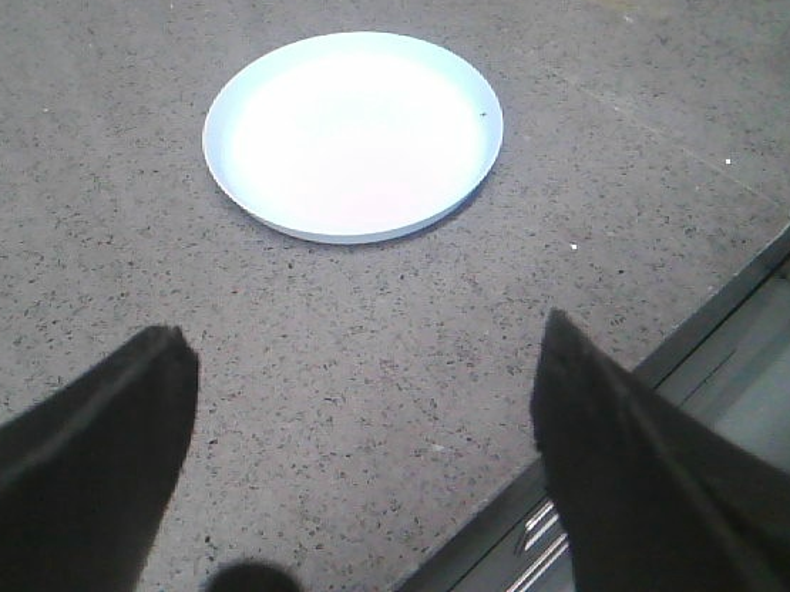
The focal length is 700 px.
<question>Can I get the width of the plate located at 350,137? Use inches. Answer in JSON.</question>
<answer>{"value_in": 7.2}</answer>
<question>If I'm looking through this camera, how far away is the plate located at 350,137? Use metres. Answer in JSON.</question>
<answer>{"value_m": 0.443}</answer>
